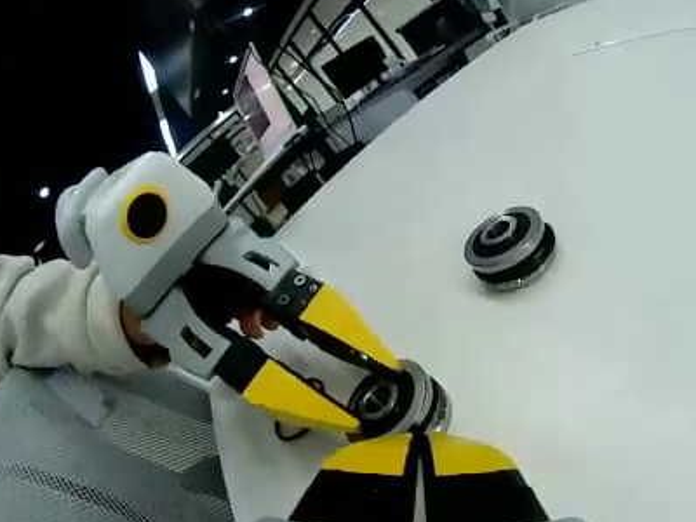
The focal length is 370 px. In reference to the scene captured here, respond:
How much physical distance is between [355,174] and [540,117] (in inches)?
13.74

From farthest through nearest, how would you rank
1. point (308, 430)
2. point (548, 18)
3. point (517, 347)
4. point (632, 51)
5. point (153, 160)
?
1. point (548, 18)
2. point (632, 51)
3. point (308, 430)
4. point (153, 160)
5. point (517, 347)

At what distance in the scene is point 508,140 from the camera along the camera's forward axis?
287mm

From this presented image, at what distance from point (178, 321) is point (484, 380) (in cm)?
14.6

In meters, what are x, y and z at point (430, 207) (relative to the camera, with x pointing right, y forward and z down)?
(0.066, 0.291, -0.043)

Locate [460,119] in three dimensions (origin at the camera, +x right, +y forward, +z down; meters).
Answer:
(0.142, 0.443, -0.187)

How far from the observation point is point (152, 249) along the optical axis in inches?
6.61

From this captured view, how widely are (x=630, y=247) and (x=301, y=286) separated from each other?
14.5cm

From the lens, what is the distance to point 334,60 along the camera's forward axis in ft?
8.27

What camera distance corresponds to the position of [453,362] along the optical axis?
0.493 ft

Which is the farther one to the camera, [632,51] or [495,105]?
[495,105]

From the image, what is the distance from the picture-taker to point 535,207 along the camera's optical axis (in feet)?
0.62

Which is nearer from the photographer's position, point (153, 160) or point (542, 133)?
point (153, 160)

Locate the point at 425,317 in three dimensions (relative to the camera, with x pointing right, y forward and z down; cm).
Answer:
(4.0, 18.9, 3.0)

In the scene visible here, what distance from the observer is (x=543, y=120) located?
26.9cm

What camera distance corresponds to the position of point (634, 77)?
0.698 ft

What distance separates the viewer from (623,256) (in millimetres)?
120

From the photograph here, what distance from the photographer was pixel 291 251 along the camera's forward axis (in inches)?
19.96

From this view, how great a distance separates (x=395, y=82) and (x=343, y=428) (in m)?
2.37

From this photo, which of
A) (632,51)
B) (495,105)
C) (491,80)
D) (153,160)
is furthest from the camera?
(491,80)

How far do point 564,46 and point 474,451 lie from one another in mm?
574

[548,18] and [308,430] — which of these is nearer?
[308,430]

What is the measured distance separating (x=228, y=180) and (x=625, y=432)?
4.19 meters
